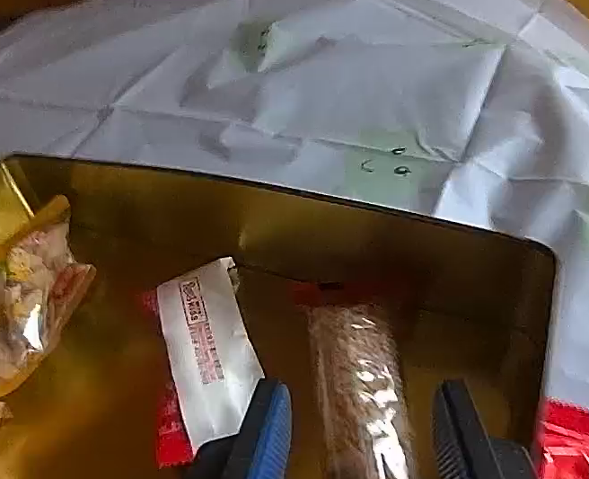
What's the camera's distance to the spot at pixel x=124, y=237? 27.5 cm
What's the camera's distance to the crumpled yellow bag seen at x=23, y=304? 22.1 cm
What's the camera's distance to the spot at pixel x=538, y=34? 40.3 cm
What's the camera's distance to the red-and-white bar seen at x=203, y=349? 20.5 cm
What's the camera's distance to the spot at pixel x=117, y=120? 35.8 cm
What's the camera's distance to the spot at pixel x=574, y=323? 19.9 cm
